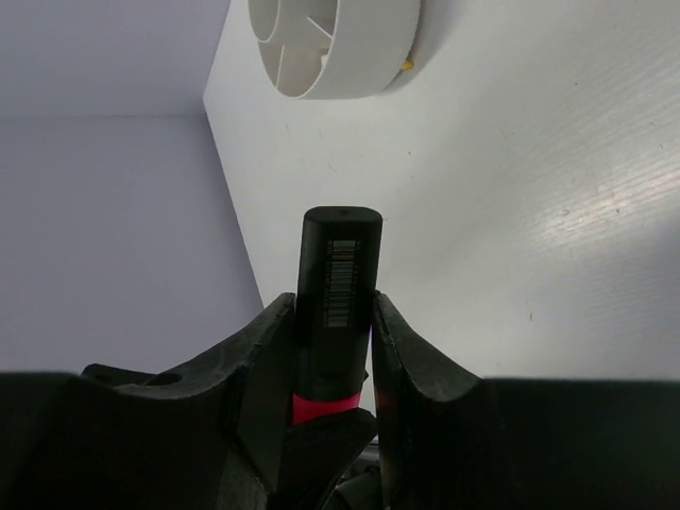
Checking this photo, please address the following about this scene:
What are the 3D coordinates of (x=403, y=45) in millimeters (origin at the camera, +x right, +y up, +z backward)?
(43, 167, -334)

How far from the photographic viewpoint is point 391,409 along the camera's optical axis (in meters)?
0.10

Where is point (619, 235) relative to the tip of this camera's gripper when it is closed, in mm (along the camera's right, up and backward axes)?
(170, 29, -102)

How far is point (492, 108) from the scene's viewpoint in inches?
12.11

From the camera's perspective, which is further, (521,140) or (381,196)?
(381,196)

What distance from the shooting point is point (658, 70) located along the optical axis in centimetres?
22.0

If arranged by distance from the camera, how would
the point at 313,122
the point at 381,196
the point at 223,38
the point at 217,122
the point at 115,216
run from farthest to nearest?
the point at 217,122
the point at 115,216
the point at 223,38
the point at 313,122
the point at 381,196

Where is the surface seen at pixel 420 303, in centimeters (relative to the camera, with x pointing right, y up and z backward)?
(7.1, -5.1, -41.6)

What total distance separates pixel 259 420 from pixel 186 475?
48 mm

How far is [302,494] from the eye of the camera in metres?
0.17

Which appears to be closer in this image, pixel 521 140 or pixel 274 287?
pixel 521 140

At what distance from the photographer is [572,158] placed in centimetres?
26.6

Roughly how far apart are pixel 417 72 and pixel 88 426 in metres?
0.38

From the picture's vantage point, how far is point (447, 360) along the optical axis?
0.09m

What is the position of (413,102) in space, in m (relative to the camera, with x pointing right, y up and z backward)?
(0.058, 0.134, -0.373)

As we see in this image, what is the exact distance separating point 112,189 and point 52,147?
5.01 inches

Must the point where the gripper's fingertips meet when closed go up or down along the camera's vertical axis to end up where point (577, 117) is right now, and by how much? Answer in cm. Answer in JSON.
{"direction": "up", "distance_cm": 10.3}

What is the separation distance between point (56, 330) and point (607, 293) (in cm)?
77.2

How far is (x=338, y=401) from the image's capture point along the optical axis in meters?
0.16

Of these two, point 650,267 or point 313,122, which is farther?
point 313,122

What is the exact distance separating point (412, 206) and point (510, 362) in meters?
0.16

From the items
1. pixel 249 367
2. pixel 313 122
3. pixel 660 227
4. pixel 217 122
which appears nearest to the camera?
pixel 249 367

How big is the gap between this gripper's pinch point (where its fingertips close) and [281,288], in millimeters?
571

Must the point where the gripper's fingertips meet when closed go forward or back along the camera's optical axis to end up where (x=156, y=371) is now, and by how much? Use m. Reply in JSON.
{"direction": "back", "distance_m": 0.069}

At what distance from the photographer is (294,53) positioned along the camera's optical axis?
36.8 cm

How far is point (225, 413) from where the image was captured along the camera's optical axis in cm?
8.4

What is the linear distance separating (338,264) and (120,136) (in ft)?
2.85
